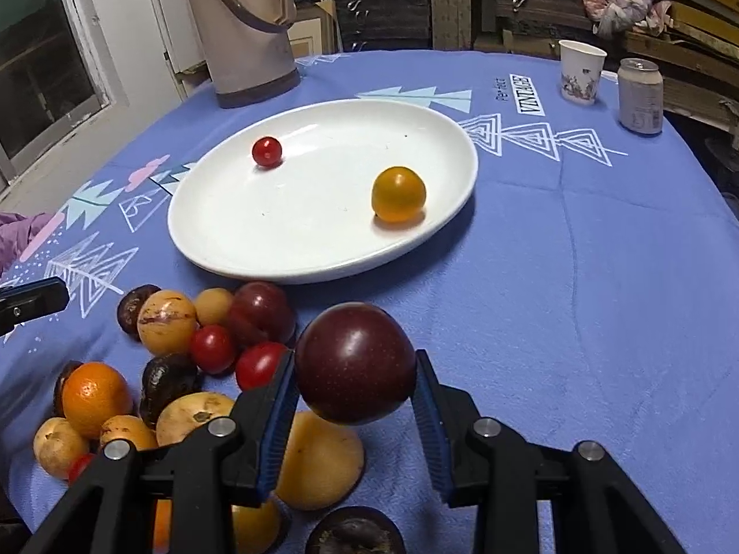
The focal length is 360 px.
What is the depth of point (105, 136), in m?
1.127
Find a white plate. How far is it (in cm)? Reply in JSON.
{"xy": [295, 222], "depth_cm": 27.2}
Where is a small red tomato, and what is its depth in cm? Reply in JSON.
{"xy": [212, 350], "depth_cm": 18.5}
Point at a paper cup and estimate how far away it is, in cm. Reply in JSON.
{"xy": [581, 60], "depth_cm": 34.0}
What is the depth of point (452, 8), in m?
1.076
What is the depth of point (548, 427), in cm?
14.4
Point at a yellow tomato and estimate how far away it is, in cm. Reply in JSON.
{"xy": [398, 193], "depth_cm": 22.8}
